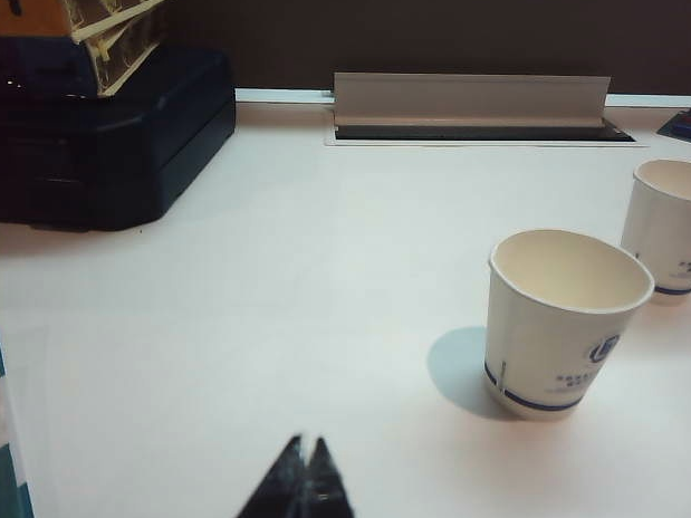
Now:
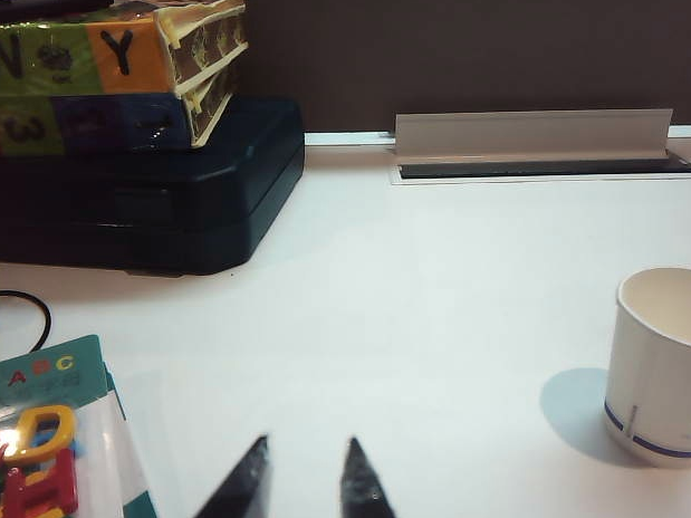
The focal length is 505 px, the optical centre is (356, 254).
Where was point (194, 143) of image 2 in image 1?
[101, 92]
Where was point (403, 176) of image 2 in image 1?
[338, 137]
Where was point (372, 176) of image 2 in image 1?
[306, 136]
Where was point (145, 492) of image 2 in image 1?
[6, 447]
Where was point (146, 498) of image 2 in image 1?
[7, 453]
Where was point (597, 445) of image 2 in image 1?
[474, 400]
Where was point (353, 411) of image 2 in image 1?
[241, 367]
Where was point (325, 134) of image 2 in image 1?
[261, 90]
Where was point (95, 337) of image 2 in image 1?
out of view
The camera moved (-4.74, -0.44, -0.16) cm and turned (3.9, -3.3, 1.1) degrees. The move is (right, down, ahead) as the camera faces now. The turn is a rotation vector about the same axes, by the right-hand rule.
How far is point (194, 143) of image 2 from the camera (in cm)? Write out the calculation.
In image 1: (101, 92)
Lens distortion: small
With the camera's turn undone = (101, 92) rotated by (-3.9, 3.3, -1.1) degrees = (138, 137)
Shift in x = 138 - 194 = -56 px
Pixels from centre = 138 - 356 = -218 px
Depth = (focal length · move right - pixels from centre · move ahead) / shift = (505 · (-4.74) - (-218) · (-0.16)) / (-56) = (-2393.7 - 34.88) / (-56) = -2428.58 / (-56) = 43.4 cm
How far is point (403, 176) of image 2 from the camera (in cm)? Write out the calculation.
In image 1: (338, 137)
Lens distortion: small
With the camera's turn undone = (338, 137) rotated by (-3.9, 3.3, -1.1) degrees = (365, 173)
Shift in x = 365 - 403 = -38 px
Pixels from centre = 365 - 356 = 9 px
Depth = (focal length · move right - pixels from centre · move ahead) / shift = (505 · (-4.74) - 9 · (-0.16)) / (-38) = (-2393.7 - (-1.44)) / (-38) = -2392.26 / (-38) = 63.0 cm
